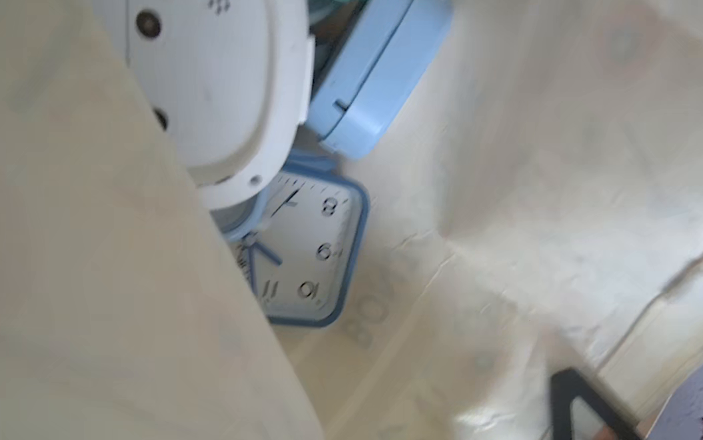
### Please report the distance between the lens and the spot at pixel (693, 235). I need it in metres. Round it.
About 0.18 m.

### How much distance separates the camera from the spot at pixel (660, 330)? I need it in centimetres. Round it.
About 25 cm.

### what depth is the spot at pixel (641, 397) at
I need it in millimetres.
About 269 mm.

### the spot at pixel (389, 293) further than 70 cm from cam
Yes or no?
No.

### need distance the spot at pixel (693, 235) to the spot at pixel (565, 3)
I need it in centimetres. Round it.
About 10 cm.

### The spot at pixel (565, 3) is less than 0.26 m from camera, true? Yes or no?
Yes.

